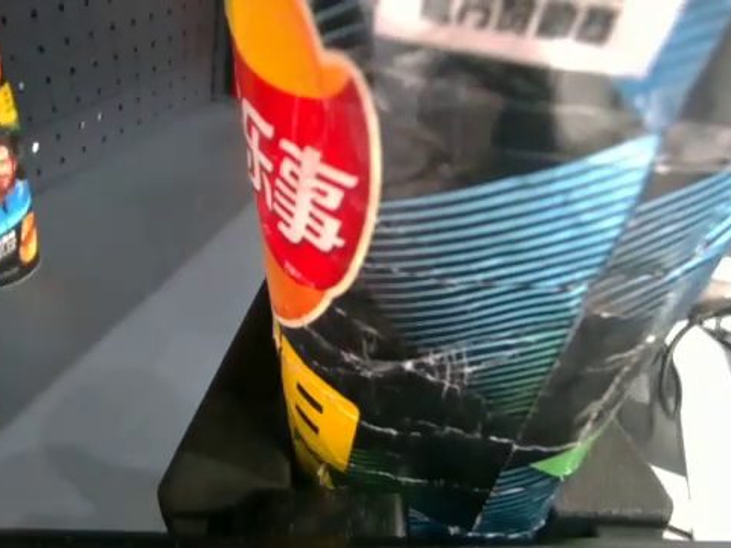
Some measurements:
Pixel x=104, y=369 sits 31 cm from the camera.
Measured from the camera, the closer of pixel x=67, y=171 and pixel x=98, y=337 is pixel x=98, y=337.
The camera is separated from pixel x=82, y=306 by 34 cm.
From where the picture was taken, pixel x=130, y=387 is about 30 cm away.
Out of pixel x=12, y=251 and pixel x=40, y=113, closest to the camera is pixel x=12, y=251.
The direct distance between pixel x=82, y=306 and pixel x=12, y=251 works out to 6 cm.
